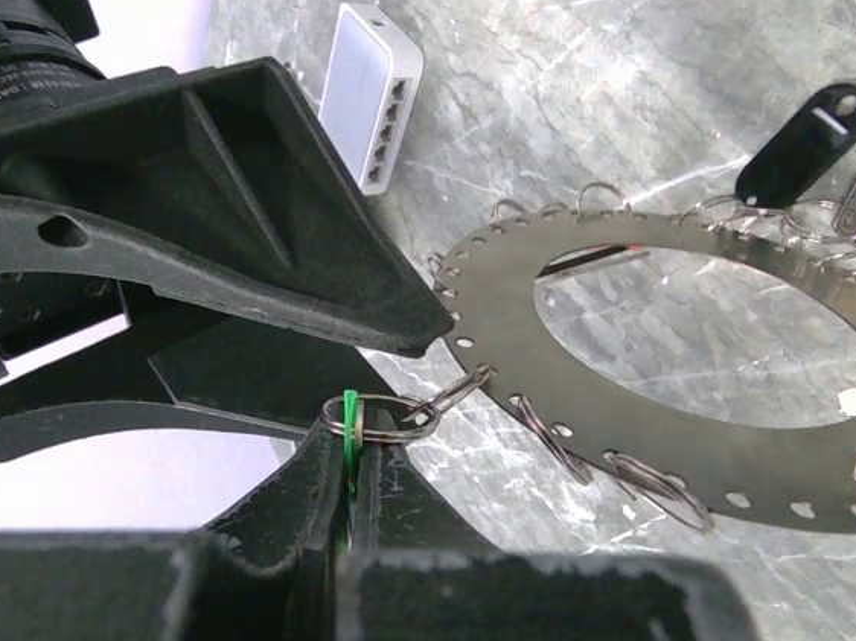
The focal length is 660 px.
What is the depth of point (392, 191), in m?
0.440
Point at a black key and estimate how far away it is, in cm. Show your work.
Position in the image: (804, 140)
Edges: (783, 126), (828, 171)
Span in pixels = sqrt((828 - 783)^2 + (171 - 126)^2) = 64 px
True span: about 2.1 cm
Distance from the camera = focal length * true span / span in pixels = 660 * 2.1 / 64 = 21.7 cm
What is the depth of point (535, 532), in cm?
38.9
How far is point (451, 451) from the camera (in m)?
0.446
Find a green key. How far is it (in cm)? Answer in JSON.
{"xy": [351, 416], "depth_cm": 13.2}
